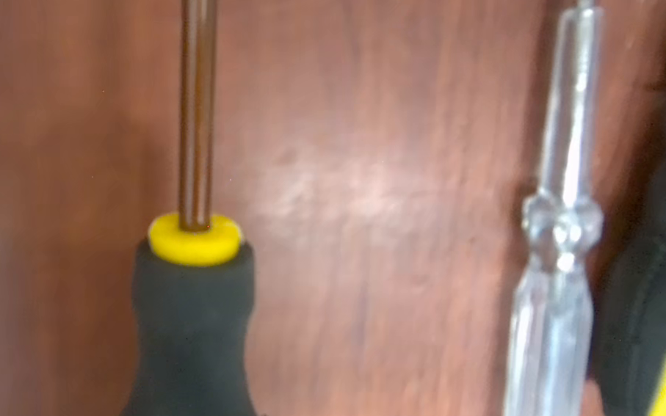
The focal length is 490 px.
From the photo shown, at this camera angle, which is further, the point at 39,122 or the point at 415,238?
the point at 415,238

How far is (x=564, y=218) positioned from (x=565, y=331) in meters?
0.025

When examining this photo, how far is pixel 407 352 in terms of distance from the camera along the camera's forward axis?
13.3 centimetres

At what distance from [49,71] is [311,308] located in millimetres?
74

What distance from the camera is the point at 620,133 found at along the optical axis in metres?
0.130

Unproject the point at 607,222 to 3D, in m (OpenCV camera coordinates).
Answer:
(0.060, 0.002, 0.139)

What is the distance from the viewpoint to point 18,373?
9.7 cm

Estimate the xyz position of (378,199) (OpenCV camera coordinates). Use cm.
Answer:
(0.8, -0.2, 11.4)

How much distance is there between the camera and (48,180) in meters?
0.085

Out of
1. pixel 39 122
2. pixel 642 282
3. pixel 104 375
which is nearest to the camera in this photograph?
pixel 39 122

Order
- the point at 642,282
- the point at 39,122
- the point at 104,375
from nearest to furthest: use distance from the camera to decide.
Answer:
the point at 39,122, the point at 104,375, the point at 642,282

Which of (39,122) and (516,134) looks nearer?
(39,122)

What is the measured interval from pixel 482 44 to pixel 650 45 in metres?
0.038

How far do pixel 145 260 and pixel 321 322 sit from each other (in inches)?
2.26

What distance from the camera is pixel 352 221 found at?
114 millimetres

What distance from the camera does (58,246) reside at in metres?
0.091

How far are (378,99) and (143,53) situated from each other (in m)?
0.048

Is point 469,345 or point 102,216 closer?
point 102,216

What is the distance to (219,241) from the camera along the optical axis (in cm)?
7.4

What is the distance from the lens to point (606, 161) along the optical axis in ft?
0.432

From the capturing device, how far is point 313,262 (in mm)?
114

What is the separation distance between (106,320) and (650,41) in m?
0.127

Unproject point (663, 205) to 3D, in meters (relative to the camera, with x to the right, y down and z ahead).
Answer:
(0.065, -0.001, 0.127)
